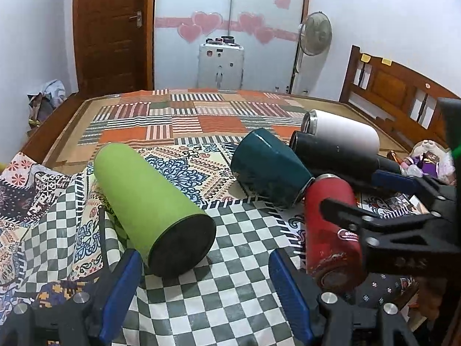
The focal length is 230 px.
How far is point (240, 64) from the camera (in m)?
1.60
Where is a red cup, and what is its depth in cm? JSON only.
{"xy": [334, 255], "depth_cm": 14.8}
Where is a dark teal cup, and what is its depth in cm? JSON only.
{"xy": [264, 164], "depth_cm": 24.3}
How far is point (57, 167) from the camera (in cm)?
61.8
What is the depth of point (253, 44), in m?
1.83
